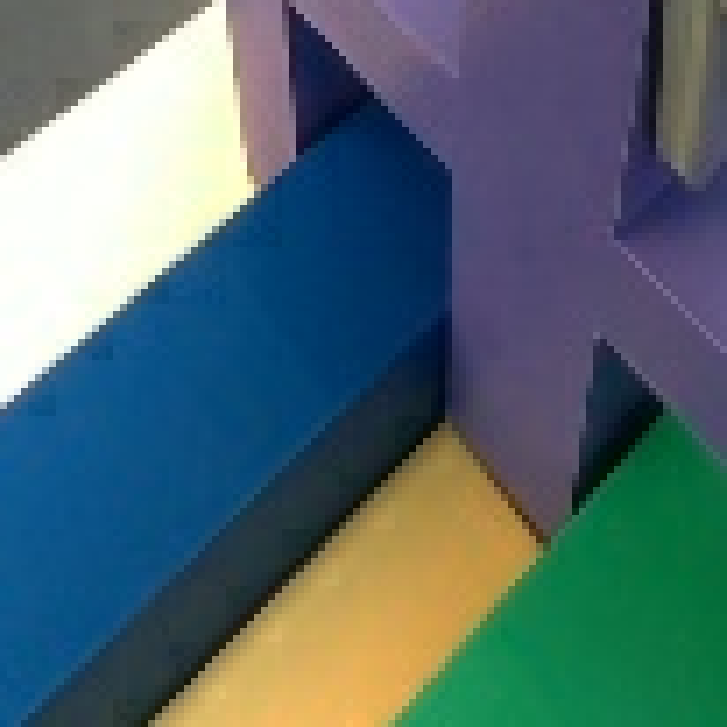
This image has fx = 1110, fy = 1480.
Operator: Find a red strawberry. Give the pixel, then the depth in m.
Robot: Not in the image.
Operator: Give me the range from the camera to the blue bar at (38,561). (in m) Digits only.
Robot: 0.179
Operator: Based on this photo, what's the distance between pixel (405,151) and pixel (483,532) (m)? Digits only.
Robot: 0.055
Operator: Quick one: depth of pixel (179,158) (m)? Digits only.
Robot: 0.242
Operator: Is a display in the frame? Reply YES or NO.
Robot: NO.
